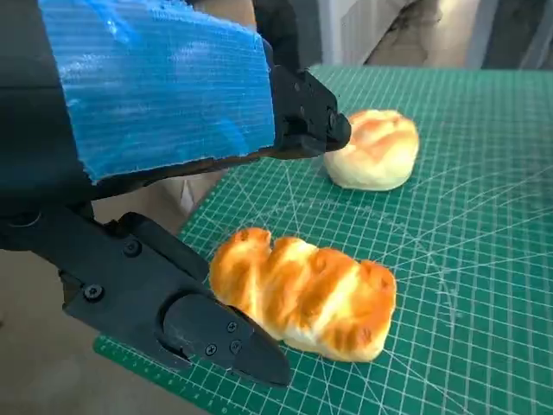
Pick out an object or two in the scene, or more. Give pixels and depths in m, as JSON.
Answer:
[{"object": "long bread", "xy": [304, 293], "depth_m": 0.194}]

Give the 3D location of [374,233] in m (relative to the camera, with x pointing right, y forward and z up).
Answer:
(0.074, 0.253, -0.017)

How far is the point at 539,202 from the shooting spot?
24.8 cm

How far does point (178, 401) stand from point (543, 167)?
31.8 centimetres

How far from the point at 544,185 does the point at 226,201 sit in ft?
0.831

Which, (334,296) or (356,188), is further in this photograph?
(356,188)

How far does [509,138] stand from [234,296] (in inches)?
10.86

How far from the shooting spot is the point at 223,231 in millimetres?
277

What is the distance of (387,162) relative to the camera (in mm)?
262

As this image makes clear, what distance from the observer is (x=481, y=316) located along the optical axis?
7.95 inches

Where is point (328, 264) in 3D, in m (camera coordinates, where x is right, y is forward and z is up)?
(0.032, 0.205, -0.033)

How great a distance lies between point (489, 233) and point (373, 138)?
10.7 centimetres

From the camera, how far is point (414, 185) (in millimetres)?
279

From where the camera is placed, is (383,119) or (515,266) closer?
(515,266)

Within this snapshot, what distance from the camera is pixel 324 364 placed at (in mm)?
200

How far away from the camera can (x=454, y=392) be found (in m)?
0.179

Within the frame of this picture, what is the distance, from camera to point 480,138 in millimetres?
304

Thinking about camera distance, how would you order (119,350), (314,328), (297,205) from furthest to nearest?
1. (297,205)
2. (119,350)
3. (314,328)
